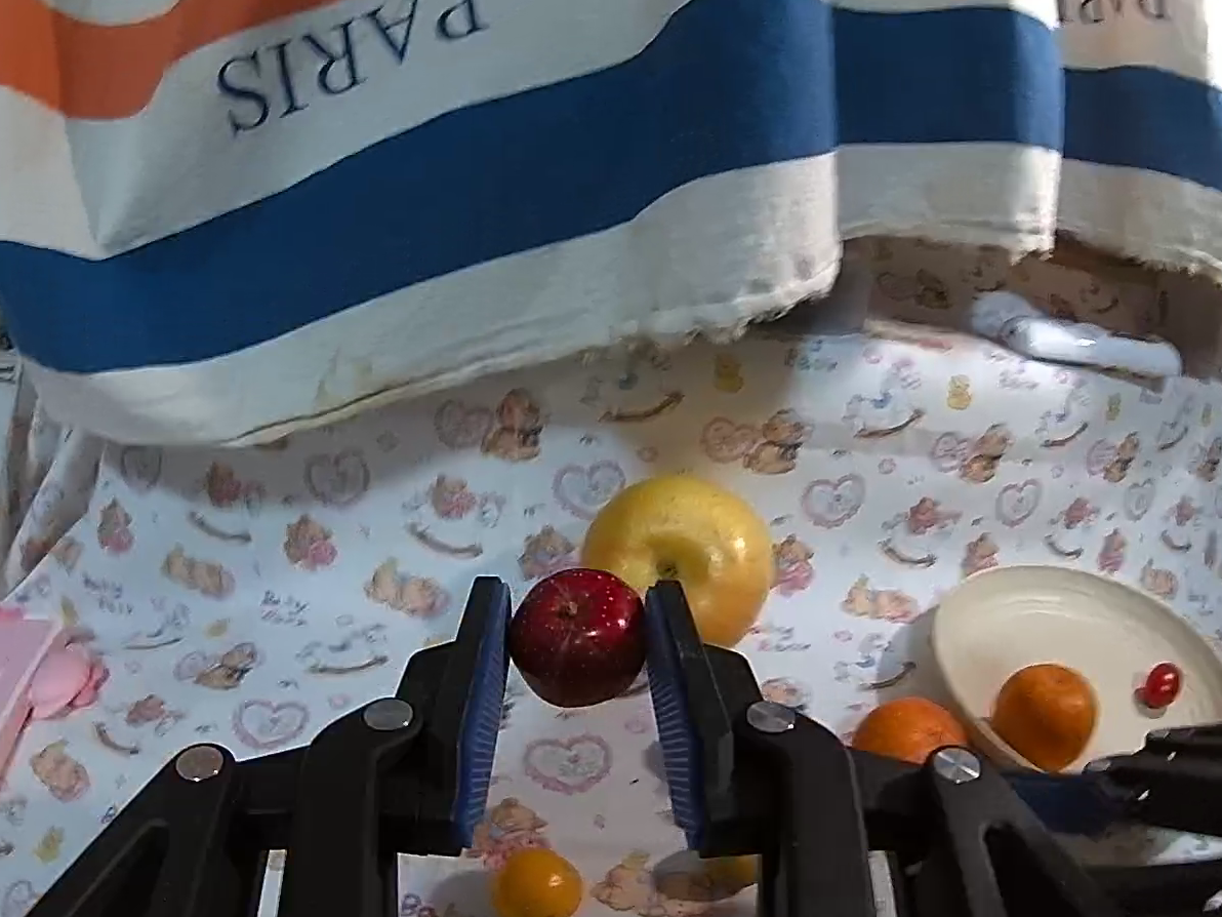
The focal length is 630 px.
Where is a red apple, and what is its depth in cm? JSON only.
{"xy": [575, 636], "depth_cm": 10.9}
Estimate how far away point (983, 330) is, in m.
0.344
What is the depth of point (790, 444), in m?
0.309
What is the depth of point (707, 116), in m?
0.184
